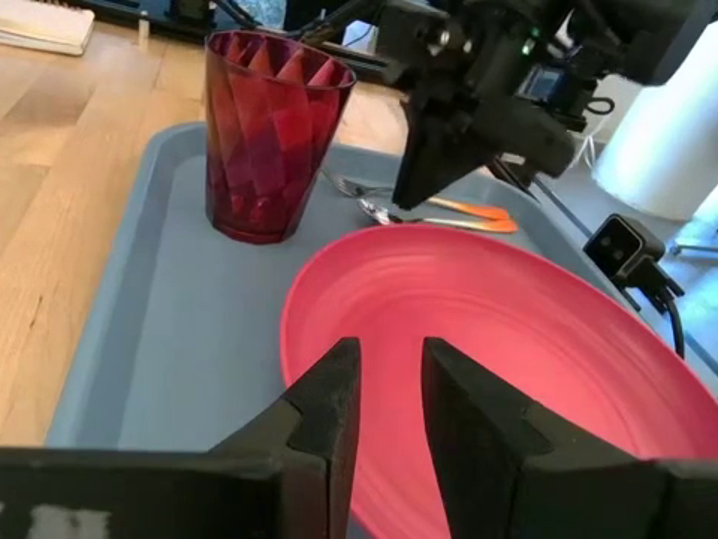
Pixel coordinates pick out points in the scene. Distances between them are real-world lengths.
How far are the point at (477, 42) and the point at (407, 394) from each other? Around 8.8 in.
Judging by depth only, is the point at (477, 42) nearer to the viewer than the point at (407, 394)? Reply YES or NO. NO
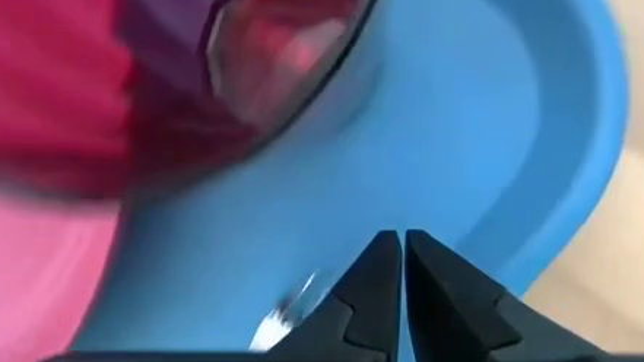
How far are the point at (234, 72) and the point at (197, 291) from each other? Around 3.4 in.
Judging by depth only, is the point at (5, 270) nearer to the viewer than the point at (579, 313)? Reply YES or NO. NO
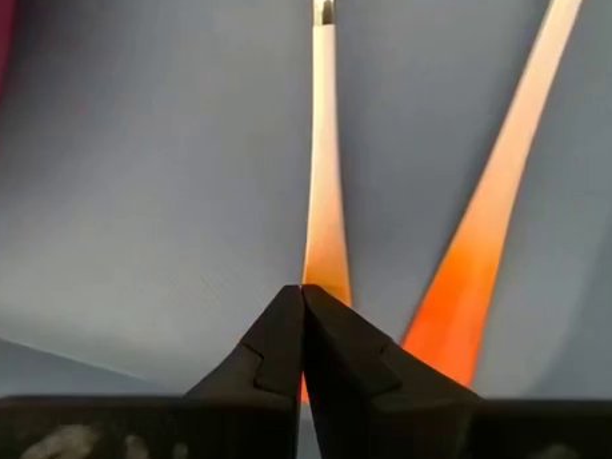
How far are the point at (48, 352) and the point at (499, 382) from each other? Around 5.2 in.
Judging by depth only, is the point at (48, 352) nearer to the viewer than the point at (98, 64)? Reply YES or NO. NO
